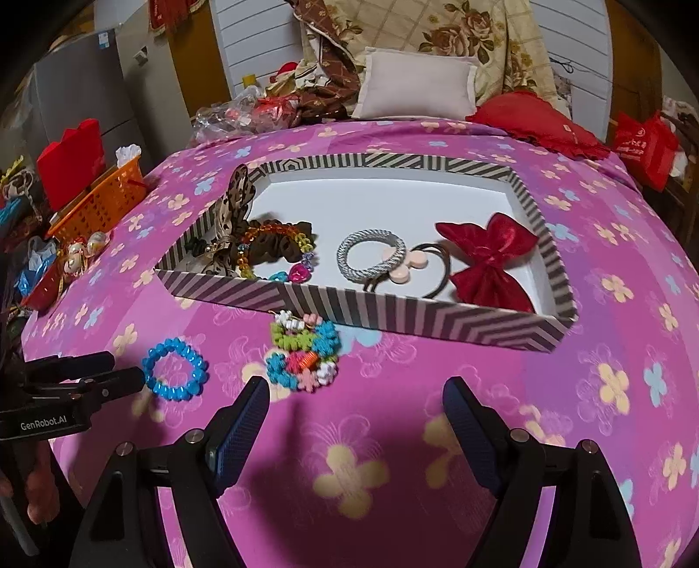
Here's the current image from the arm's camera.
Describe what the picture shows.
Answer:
A gripper faces a table with a pink flowered cloth, where a striped box holds hair accessories and two colourful beaded bands lie in front of it.
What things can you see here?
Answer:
There is a striped box holding a red bow, a silver braided ring and several hair ties, with two beaded bands in front, an orange basket, and pillows behind.
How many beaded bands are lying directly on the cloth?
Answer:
There are two beaded bands lying directly on the cloth.
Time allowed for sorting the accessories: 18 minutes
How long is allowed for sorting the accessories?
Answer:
18 minutes
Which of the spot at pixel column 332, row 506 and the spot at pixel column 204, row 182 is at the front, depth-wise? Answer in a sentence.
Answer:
It looks like the spot at pixel column 332, row 506 is nearer.
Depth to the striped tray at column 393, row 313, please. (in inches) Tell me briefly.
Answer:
Estimated at 6.0 inches.
